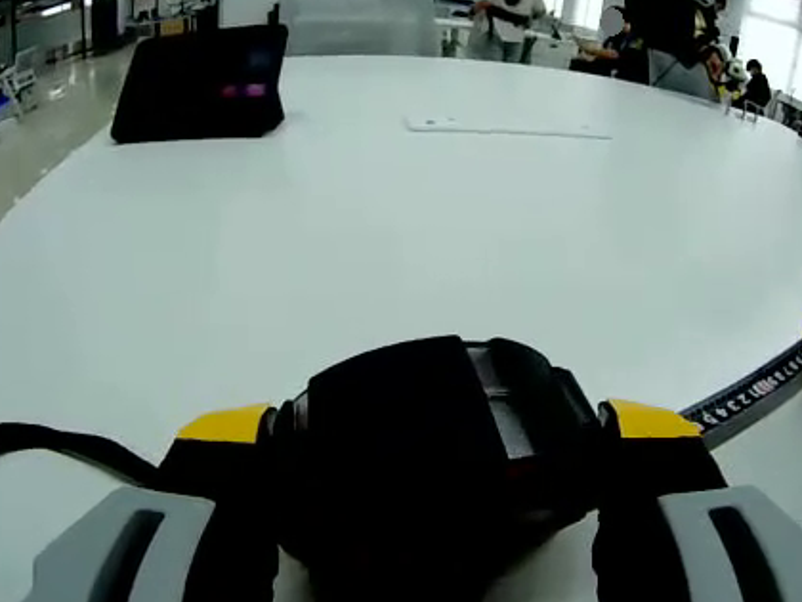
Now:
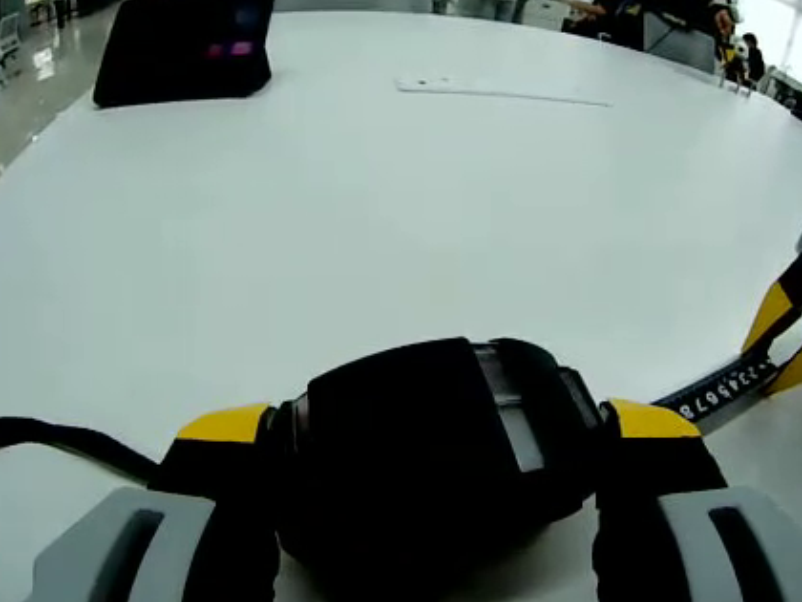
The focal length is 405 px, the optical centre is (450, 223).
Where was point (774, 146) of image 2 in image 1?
[782, 168]
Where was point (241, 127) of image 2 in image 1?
[255, 163]
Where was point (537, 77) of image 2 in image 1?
[545, 114]
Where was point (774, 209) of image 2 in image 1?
[784, 228]
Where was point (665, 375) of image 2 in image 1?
[677, 393]
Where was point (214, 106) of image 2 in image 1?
[229, 144]
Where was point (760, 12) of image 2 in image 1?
[763, 36]
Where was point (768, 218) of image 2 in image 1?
[778, 238]
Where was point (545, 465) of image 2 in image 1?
[534, 453]
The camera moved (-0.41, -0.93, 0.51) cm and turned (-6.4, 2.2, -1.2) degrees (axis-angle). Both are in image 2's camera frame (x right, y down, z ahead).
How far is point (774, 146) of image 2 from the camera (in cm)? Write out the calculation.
In image 1: (782, 168)
Lens distortion: too large to triangulate
Depth: about 63.7 cm
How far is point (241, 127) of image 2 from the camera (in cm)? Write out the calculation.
In image 1: (255, 163)
Lens distortion: too large to triangulate
Depth: about 32.7 cm
